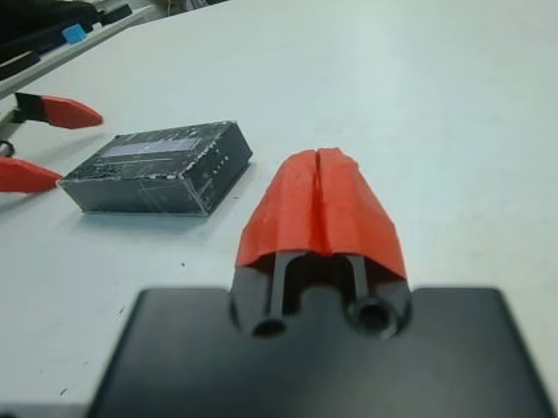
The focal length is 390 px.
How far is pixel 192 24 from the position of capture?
2.317 ft

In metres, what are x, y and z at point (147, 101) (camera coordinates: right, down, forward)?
(-0.138, -0.114, 0.427)

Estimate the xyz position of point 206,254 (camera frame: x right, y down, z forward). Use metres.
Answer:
(-0.034, 0.022, 0.192)

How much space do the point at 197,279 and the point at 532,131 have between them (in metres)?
0.167

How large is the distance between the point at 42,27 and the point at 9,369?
129.5 centimetres

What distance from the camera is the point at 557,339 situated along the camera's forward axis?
0.344 ft

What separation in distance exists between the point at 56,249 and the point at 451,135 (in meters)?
0.235

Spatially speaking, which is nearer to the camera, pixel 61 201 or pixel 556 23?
pixel 556 23

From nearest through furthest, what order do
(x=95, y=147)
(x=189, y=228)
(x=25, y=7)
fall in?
(x=189, y=228) < (x=95, y=147) < (x=25, y=7)

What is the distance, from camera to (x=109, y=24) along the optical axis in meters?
1.219

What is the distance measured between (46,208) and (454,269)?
0.288 meters

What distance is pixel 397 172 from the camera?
0.610ft

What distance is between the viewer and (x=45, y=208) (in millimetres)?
307

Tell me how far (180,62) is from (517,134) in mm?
434

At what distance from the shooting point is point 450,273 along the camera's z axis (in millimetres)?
134

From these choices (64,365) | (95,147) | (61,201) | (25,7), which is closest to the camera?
(64,365)

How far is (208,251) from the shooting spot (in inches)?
7.62

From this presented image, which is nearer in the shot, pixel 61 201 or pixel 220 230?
pixel 220 230

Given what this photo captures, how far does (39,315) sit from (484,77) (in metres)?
0.271

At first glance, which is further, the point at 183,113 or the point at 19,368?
the point at 183,113

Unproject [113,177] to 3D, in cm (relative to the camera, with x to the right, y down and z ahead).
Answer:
(-9.4, -1.8, 23.5)

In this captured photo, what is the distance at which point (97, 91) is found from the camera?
21.26 inches

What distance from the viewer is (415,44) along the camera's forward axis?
29.4 cm
